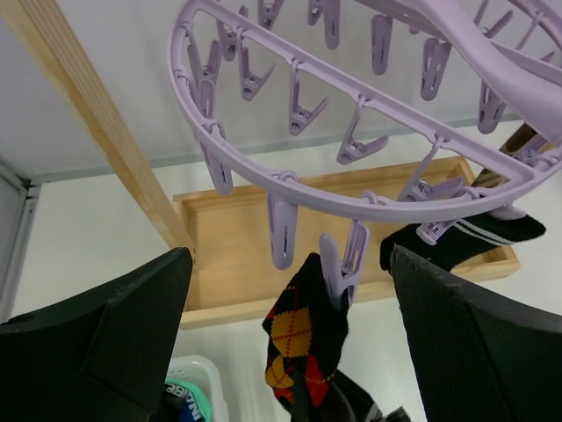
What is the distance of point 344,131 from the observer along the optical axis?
30.51 inches

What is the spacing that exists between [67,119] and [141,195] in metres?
0.377

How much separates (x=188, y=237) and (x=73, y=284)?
240mm

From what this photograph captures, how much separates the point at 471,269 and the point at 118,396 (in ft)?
1.914

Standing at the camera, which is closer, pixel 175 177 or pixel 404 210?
pixel 404 210

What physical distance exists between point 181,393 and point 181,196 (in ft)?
1.084

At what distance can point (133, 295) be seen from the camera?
97 millimetres

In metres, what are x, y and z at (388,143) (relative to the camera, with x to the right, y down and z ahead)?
(0.230, -0.151, 0.764)

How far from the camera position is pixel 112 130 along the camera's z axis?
312 millimetres

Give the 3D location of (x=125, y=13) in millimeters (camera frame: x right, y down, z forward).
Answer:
(-231, -285, 489)

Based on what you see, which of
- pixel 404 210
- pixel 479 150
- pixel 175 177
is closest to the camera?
pixel 404 210

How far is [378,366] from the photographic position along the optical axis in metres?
0.532

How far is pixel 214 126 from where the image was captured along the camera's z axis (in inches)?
8.94

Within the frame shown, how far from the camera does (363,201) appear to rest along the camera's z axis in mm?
203

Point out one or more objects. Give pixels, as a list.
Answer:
- round lilac plastic hanger (386, 207)

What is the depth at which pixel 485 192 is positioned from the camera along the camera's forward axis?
208 mm

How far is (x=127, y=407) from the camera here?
0.311 feet

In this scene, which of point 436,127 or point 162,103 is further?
point 162,103
